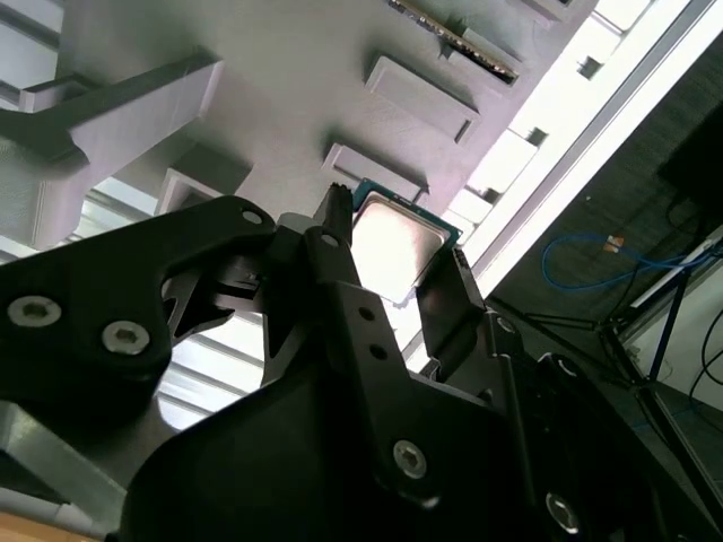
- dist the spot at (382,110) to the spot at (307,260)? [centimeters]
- Close to 15.2 cm.
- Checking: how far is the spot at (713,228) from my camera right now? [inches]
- The camera is 45.2 in from the spot at (713,228).
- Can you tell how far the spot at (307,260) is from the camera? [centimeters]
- About 10.3 cm from the camera.
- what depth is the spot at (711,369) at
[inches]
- 50.1 in.
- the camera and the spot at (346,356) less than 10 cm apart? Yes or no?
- Yes.
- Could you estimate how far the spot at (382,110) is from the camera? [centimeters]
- About 23.0 cm from the camera.
